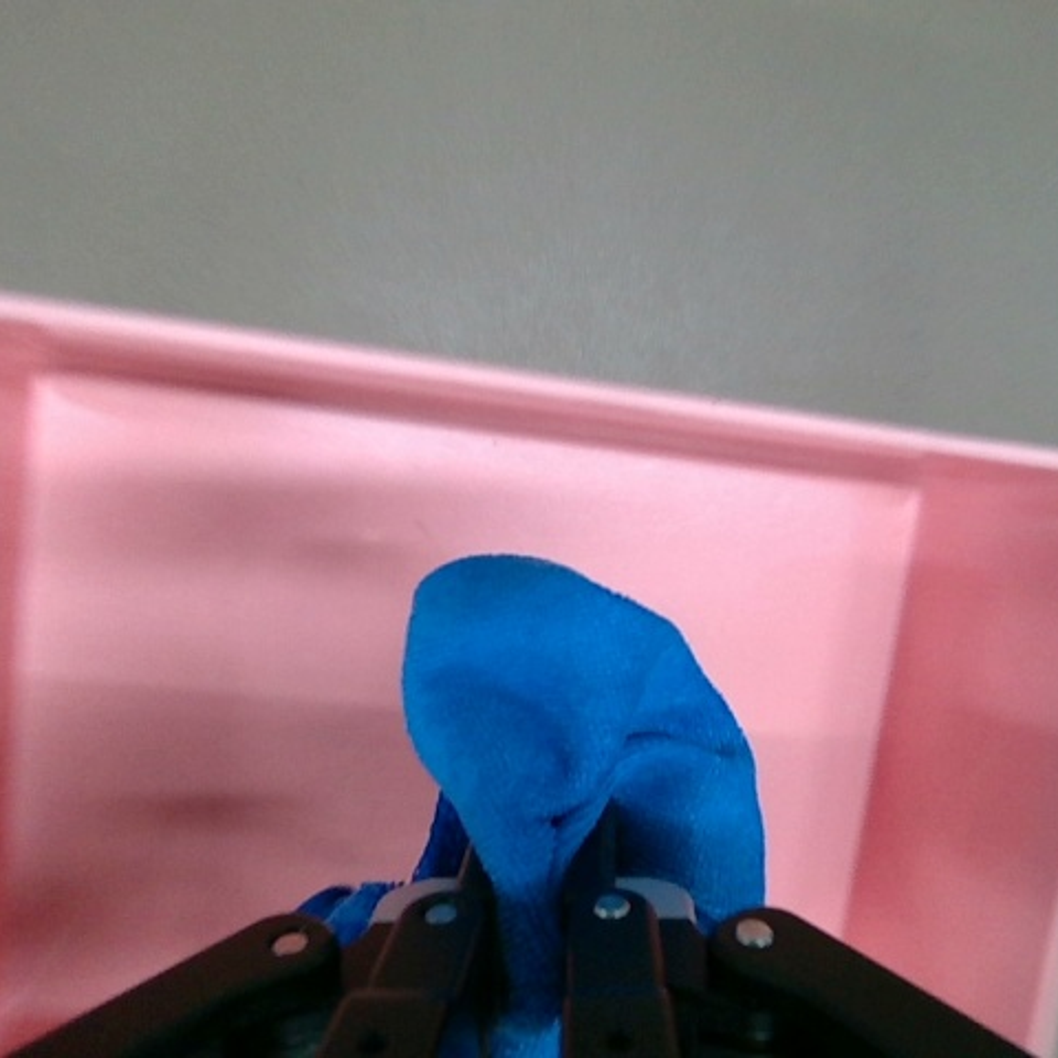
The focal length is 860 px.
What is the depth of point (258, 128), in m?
0.26
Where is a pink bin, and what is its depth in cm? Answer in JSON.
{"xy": [168, 530], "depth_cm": 26.8}
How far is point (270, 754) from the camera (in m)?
0.28
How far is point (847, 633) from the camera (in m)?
0.31
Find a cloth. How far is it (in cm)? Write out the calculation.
Pixel: (560, 699)
Endpoints: (429, 843), (729, 708)
Size in pixels = √((729 - 429)² + (843 - 708)²) = 329 px
Physical size ≈ 5.6 cm
Depth = focal length × physical size / size in pixels = 860 × 5.6 / 329 = 14.6 cm
